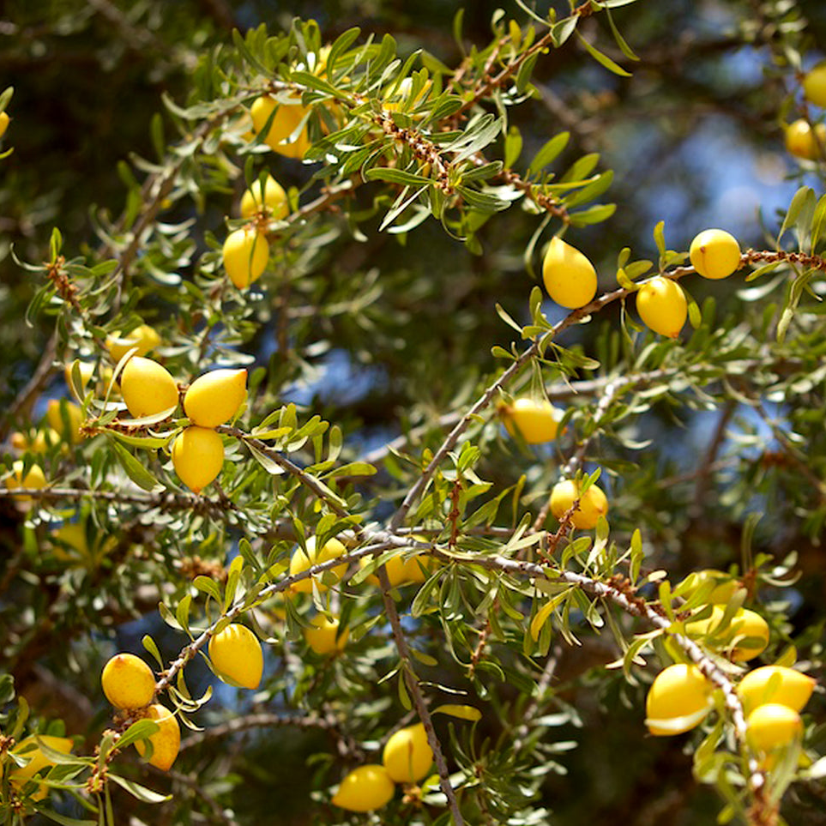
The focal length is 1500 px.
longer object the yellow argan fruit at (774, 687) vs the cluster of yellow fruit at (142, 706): The cluster of yellow fruit.
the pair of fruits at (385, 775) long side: 5.8cm.
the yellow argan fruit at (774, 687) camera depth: 59.0cm.
